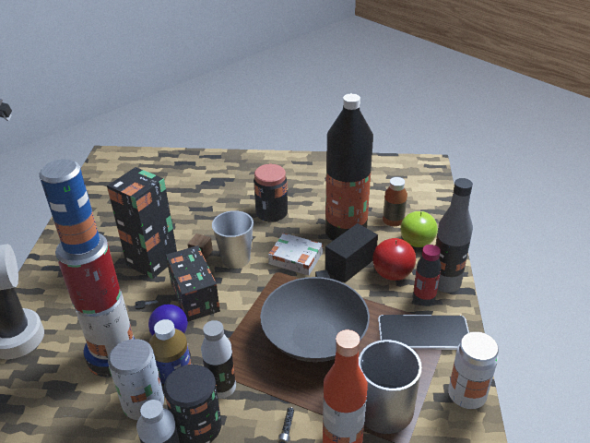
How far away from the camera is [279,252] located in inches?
49.13

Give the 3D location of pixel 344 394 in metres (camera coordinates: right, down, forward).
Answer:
(0.065, 0.229, 0.839)

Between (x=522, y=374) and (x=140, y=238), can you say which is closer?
(x=140, y=238)

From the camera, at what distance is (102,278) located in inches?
36.76

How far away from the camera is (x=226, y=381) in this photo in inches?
39.08

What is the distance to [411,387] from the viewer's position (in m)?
0.903

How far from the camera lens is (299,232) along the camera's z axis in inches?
52.71

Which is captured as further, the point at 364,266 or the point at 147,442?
the point at 364,266

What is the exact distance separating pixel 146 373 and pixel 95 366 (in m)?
0.154

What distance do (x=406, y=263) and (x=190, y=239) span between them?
453 millimetres

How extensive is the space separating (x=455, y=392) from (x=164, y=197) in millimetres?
614

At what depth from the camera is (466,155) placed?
3116 mm

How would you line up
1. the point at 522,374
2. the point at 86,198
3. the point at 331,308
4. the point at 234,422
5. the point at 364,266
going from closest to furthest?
the point at 86,198 → the point at 234,422 → the point at 331,308 → the point at 364,266 → the point at 522,374

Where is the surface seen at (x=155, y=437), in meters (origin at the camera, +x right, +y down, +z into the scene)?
(-0.193, 0.298, 0.873)

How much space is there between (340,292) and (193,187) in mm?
505

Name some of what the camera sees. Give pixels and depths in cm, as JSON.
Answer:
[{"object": "mug", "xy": [390, 373], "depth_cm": 100.7}]

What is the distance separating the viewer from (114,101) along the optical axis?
351.6cm

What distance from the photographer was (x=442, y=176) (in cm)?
148.8
